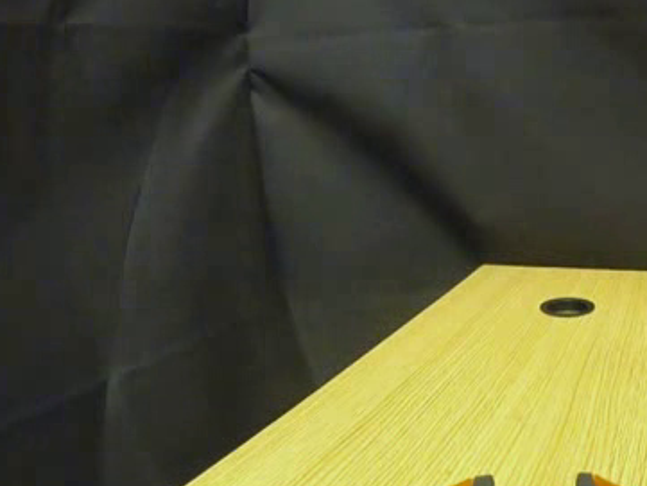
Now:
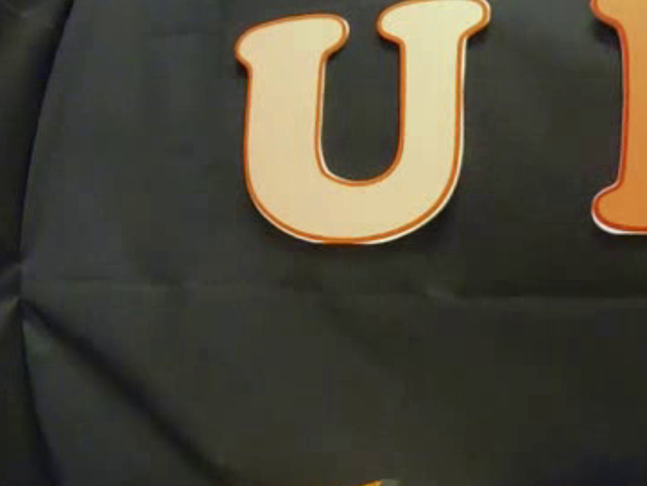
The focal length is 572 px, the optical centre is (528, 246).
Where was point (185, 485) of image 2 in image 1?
[433, 257]
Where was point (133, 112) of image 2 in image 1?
out of view
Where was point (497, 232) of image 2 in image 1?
out of view
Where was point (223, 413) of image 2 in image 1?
[498, 165]
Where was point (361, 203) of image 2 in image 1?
out of view
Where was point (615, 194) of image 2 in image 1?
out of view
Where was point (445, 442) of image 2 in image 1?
out of view
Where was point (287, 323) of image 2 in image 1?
[581, 58]
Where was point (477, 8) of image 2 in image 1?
out of view
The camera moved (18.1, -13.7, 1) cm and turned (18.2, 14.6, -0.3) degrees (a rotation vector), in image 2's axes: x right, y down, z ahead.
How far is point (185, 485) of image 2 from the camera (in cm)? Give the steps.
Match in image 1: (433, 257)
Lens distortion: too large to triangulate
Estimated depth ≈ 61.8 cm
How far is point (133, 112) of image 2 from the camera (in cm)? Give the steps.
Match in image 1: out of view, so can't triangulate
Estimated depth ≈ 60.1 cm
